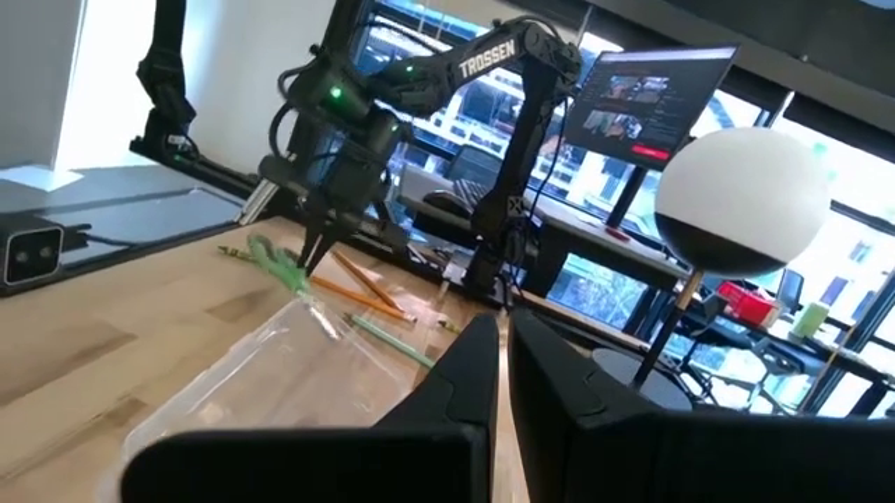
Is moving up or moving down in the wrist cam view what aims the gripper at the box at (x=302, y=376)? Down.
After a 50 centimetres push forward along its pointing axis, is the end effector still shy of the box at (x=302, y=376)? No.
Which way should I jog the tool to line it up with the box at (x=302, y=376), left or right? Left.
